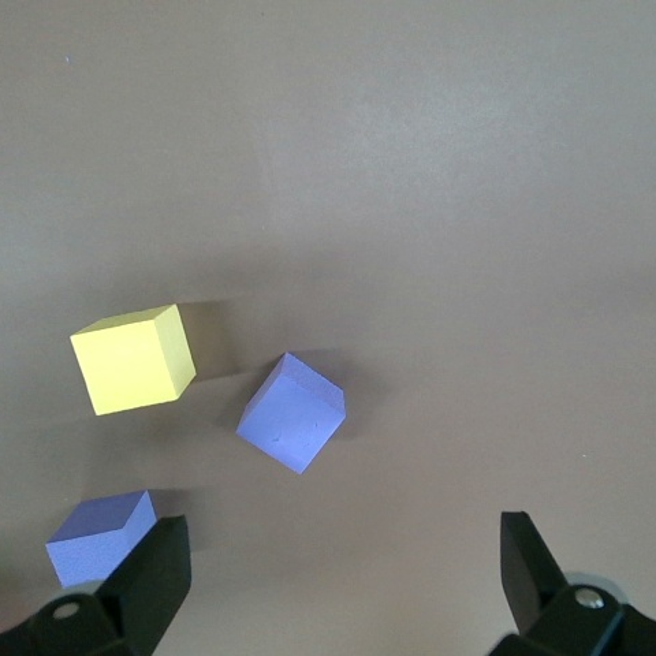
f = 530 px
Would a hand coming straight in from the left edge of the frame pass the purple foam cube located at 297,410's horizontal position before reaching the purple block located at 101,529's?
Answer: no
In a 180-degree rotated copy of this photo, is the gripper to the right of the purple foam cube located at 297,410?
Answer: no
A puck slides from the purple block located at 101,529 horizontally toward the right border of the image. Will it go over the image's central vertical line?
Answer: yes
